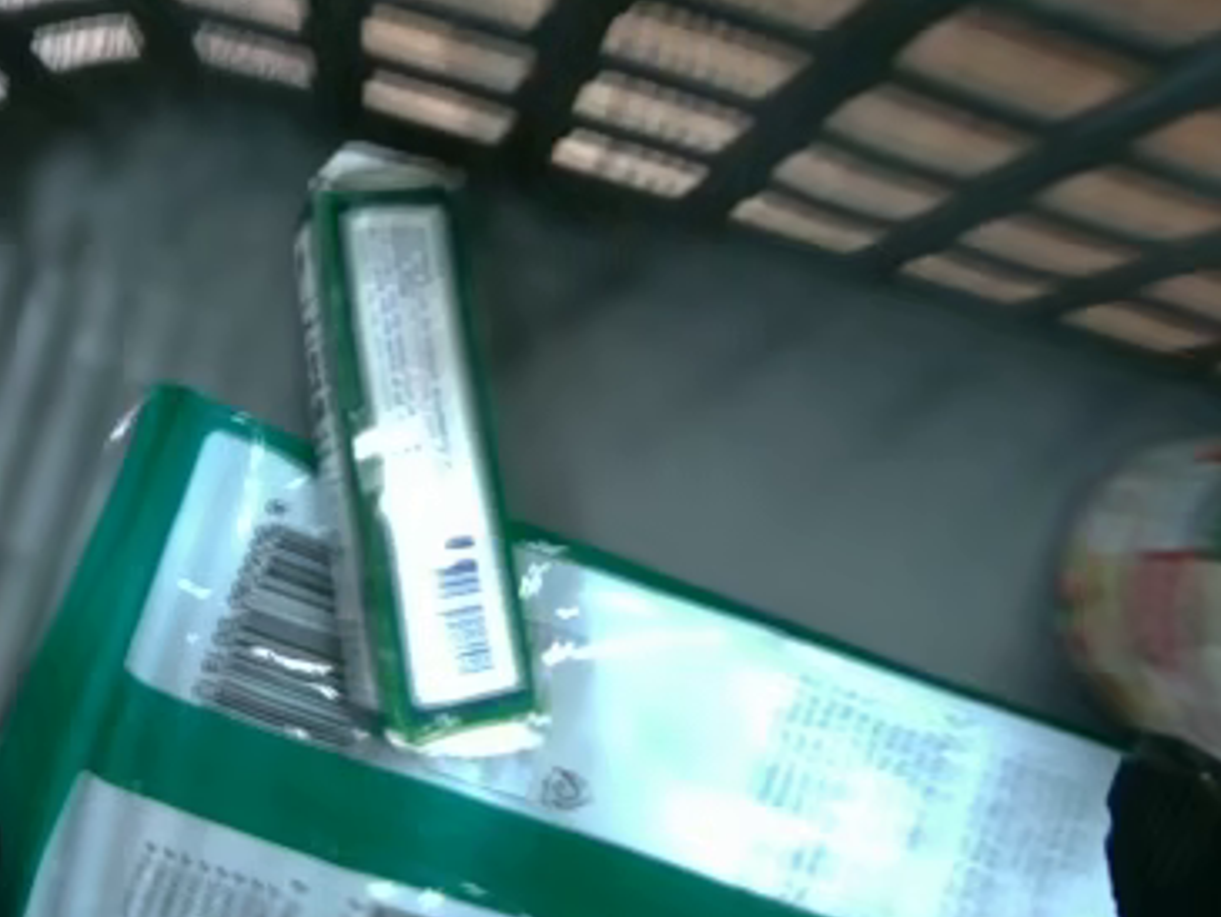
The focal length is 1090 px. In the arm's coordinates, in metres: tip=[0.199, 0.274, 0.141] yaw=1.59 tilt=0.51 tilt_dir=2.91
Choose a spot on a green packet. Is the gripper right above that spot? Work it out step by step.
Green packet: pixel (436, 654)
Where the gripper would land: (479, 645)
Offset right in the image ≈ -0.006 m
Offset up in the image ≈ -0.002 m
Image right, in the arm's axes = (cos(yaw), sin(yaw)) = (cos(1.59), sin(1.59)) = (-0.019, 1.000)
Image up, in the arm's axes = (-sin(yaw), cos(yaw)) = (-1.000, -0.019)
Move = offset right × image right + offset up × image up = -0.006 × (-0.019, 1.000) + (-0.002) × (-1.000, -0.019) = (0.002, -0.006) m
Goal = tip + move = (0.199, 0.274) + (0.002, -0.006) = (0.201, 0.268) m
Distance to move = √(0.002² + (-0.006)²) = 0.006 m
Lined up (within 0.02 m)? 0.006 < 0.02, so yes
